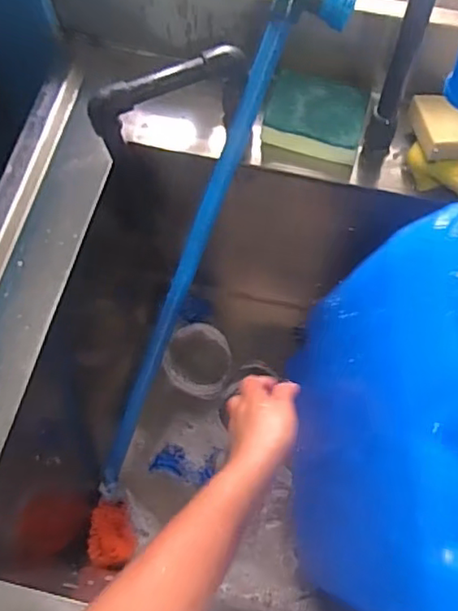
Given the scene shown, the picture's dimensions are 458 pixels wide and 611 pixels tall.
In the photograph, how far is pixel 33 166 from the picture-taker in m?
0.598

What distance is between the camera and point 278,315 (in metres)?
0.893

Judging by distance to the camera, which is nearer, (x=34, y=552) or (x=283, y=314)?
(x=34, y=552)

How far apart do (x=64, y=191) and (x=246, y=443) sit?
1.002 ft

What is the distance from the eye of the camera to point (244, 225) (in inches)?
34.19

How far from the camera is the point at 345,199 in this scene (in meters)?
0.859

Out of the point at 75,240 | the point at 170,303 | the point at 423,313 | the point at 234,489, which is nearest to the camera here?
the point at 423,313

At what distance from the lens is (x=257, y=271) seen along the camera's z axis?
34.80 inches

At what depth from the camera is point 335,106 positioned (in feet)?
1.919

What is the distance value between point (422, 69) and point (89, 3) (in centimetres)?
34.5

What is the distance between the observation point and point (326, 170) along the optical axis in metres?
0.613

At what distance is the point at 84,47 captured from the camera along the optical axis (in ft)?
2.164

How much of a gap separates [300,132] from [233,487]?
339mm

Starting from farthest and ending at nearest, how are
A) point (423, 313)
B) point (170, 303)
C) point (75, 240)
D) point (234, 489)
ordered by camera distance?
1. point (170, 303)
2. point (75, 240)
3. point (234, 489)
4. point (423, 313)

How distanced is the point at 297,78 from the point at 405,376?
346 mm

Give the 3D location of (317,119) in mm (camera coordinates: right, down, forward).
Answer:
(87, -181, 575)

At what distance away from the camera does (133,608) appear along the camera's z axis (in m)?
0.364

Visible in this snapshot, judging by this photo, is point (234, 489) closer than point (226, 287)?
Yes

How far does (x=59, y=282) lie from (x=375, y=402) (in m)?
0.306

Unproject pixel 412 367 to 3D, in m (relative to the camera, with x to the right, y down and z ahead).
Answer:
(0.129, 0.044, 0.406)

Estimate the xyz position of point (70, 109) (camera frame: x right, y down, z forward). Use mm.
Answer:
(-163, -203, 628)

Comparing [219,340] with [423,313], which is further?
[219,340]

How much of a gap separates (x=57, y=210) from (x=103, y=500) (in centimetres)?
39.1
